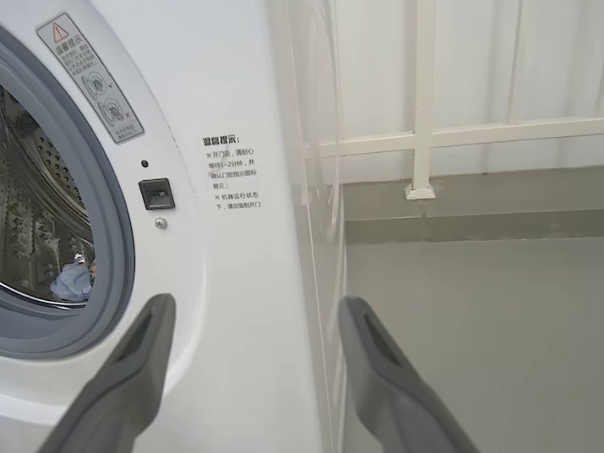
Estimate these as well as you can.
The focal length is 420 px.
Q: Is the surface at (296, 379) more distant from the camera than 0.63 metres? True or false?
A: false
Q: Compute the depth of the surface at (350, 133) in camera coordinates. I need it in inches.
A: Its depth is about 41.8 inches.
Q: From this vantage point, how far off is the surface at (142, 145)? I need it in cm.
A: 25.5 centimetres from the camera.
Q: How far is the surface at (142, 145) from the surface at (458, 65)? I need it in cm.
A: My estimate is 90.2 centimetres.
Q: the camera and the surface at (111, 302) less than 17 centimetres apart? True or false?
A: false
